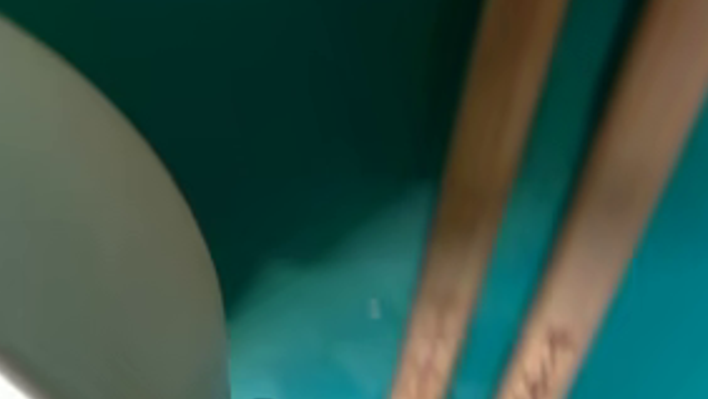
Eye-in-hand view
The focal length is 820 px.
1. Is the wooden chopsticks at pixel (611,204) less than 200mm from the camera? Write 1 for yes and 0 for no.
1
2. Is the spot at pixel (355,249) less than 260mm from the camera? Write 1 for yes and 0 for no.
1
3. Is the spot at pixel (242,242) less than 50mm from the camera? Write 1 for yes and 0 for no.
0
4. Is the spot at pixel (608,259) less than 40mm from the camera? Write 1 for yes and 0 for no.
0
